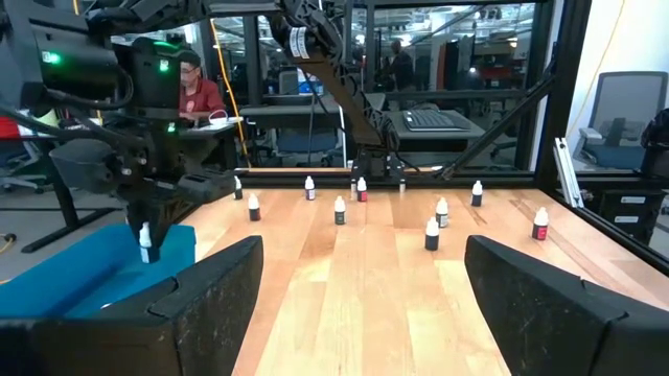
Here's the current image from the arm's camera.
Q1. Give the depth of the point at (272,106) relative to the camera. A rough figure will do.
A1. Approximately 1.18 meters.

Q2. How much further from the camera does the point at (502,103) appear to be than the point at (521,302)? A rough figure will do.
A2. Approximately 2.39 meters.

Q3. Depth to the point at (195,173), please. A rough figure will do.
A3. Approximately 0.34 meters.

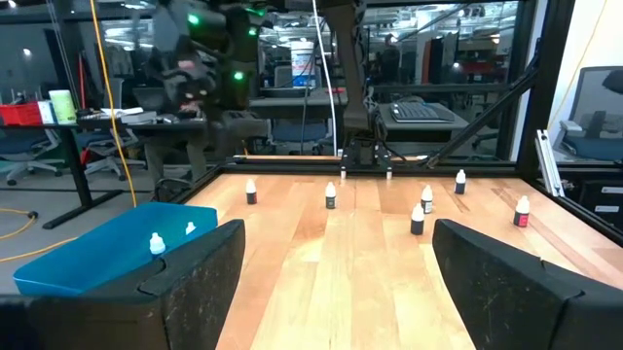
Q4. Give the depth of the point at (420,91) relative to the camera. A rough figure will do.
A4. Approximately 2.53 meters.

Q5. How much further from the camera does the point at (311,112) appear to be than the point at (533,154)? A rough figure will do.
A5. Approximately 0.43 meters.

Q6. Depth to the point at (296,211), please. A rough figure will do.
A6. Approximately 0.58 meters.

